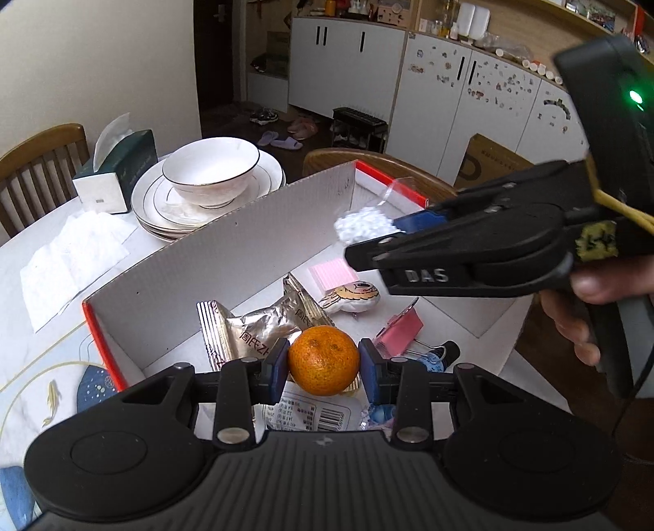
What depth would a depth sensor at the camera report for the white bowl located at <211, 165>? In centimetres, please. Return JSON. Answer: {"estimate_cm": 35.4}
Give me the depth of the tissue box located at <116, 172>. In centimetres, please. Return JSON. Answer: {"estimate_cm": 33.5}
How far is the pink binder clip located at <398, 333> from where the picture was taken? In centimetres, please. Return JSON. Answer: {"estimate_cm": 25.8}
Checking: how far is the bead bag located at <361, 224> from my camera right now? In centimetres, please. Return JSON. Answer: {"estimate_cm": 20.7}
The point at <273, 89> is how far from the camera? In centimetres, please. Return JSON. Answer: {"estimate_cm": 235.3}
